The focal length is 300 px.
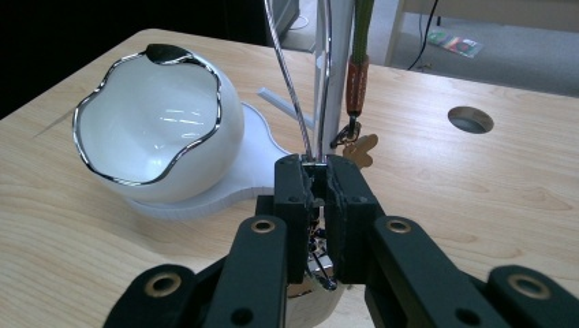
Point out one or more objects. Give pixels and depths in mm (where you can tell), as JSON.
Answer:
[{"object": "thin silver chain", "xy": [290, 86]}, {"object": "small tan charm", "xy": [359, 146], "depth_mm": 226}]

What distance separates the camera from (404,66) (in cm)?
156.5

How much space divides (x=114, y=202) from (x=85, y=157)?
0.239ft

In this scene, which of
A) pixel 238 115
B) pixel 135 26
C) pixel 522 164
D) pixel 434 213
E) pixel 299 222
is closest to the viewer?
pixel 299 222

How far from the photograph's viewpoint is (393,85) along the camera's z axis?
1.289 feet

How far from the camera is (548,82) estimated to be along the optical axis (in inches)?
57.71

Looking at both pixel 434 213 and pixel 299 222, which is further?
pixel 434 213

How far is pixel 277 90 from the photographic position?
39.2 centimetres

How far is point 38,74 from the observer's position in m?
0.81

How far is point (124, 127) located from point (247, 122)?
0.403 ft

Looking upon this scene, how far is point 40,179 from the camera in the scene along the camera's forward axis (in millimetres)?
308

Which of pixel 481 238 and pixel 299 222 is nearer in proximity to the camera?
pixel 299 222

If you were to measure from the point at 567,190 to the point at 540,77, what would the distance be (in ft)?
5.46

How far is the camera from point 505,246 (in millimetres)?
239

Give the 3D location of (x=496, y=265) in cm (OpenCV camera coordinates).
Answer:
(16.3, 7.9, 22.9)

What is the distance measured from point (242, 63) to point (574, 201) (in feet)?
1.36

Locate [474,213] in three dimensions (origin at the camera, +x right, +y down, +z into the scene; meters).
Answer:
(0.165, 0.043, 0.260)

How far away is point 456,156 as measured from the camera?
30.5 centimetres
